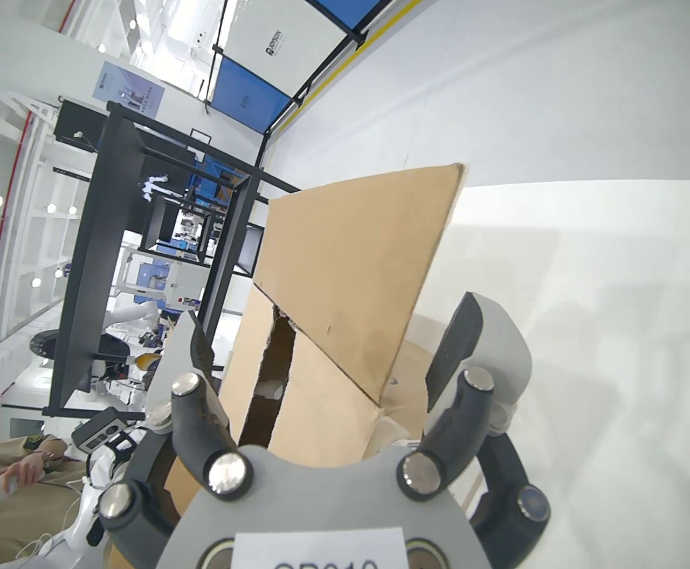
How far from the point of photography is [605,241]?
0.562 ft

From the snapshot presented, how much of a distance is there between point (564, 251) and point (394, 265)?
6.49 inches

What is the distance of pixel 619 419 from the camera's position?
153 mm

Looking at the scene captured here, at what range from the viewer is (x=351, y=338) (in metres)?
0.151

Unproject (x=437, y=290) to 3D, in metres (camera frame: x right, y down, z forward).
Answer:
(0.113, 0.000, 0.294)

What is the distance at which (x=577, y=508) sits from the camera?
16.1 cm

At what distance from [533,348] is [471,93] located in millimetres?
1341

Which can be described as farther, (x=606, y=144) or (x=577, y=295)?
(x=606, y=144)

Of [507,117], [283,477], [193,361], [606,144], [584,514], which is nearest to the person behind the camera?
[283,477]

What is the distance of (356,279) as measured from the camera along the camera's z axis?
0.509ft

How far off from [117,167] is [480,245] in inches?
32.64

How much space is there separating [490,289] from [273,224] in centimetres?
25.4

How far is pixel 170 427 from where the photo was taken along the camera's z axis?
7.7 centimetres

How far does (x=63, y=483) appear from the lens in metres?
0.678

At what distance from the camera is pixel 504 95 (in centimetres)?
92.9

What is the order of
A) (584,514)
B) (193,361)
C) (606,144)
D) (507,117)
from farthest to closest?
(507,117) > (606,144) > (584,514) > (193,361)

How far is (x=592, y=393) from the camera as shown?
167 mm

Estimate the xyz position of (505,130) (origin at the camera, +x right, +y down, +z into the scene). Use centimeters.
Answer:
(62.5, -60.5, 89.9)

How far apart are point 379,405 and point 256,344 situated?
0.210 metres

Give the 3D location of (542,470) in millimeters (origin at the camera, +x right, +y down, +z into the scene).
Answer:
(152, 130, 183)

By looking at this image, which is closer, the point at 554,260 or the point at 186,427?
the point at 186,427

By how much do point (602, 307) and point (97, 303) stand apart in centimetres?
106.2

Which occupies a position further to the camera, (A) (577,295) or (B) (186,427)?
(A) (577,295)
